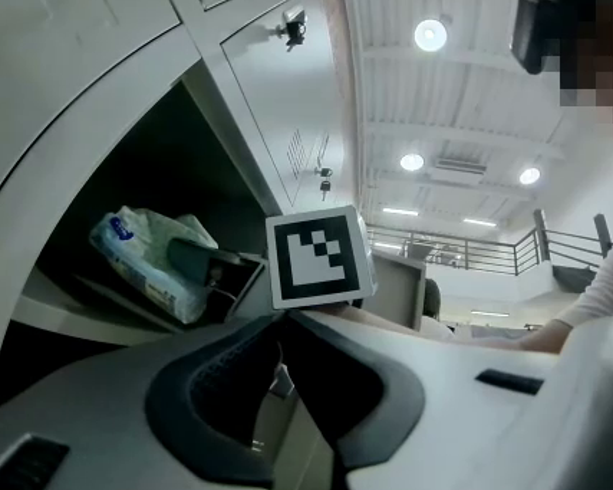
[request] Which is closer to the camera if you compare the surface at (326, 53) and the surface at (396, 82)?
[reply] surface at (326, 53)
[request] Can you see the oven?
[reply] no
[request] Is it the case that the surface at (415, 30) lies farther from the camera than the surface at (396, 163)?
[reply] no
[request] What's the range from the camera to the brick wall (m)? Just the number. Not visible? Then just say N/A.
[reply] N/A
